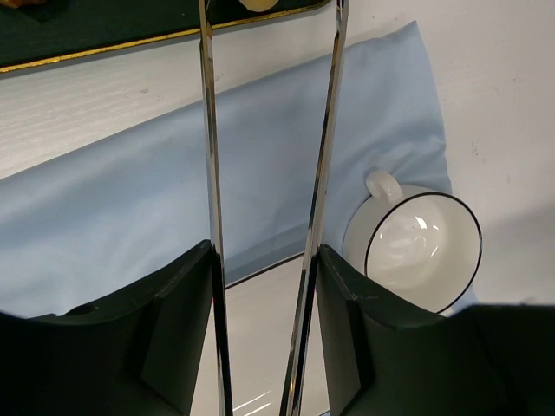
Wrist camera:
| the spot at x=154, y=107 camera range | 25 centimetres |
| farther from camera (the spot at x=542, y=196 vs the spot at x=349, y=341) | the spot at x=542, y=196 |
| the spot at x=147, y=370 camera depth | 8 centimetres |
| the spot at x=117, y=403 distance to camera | 7 centimetres |
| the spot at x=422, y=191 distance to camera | 27 centimetres |
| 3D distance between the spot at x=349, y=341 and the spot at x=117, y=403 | 5 centimetres |
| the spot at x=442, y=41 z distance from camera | 29 centimetres |
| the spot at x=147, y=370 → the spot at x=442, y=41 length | 33 centimetres |
